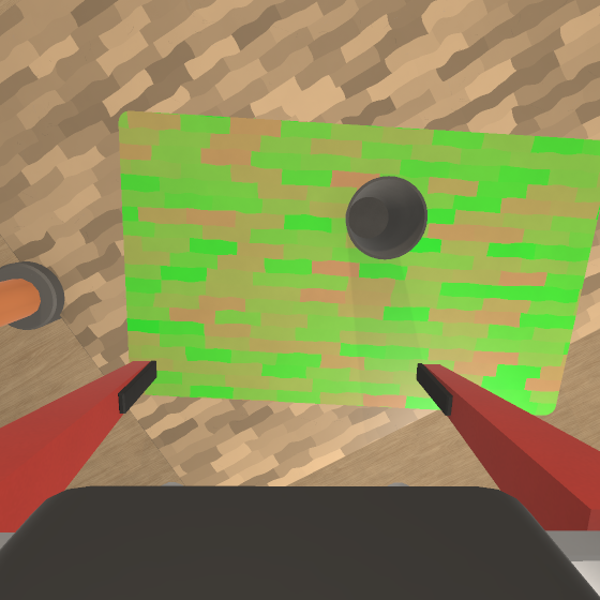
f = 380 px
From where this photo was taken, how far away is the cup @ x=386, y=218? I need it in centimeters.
Approx. 49.0 centimeters
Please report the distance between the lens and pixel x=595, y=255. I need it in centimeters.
Approx. 50.5 centimeters
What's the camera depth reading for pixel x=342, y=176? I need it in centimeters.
Approx. 48.2 centimeters
